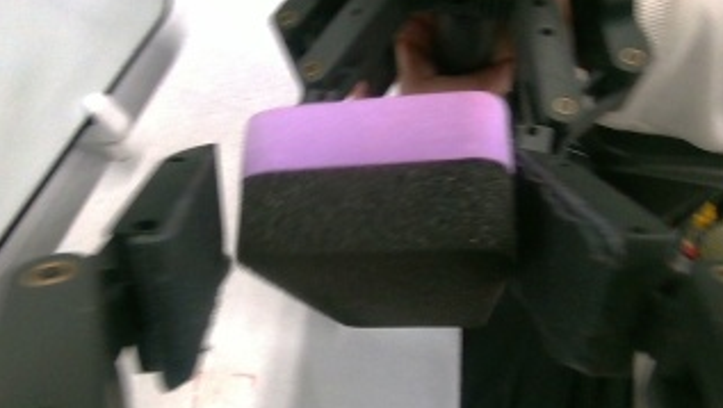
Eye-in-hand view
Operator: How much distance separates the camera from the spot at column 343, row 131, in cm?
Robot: Measured from the camera, the spot at column 343, row 131 is 8.2 cm away.
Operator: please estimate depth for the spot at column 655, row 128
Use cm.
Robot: From the lens, the spot at column 655, row 128 is about 32.5 cm away.
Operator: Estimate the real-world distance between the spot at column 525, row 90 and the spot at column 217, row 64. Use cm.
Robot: The spot at column 525, row 90 and the spot at column 217, row 64 sit about 22.3 cm from each other.
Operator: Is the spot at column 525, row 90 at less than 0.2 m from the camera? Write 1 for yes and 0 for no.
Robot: 1
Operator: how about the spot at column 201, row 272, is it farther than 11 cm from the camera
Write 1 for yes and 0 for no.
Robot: 0
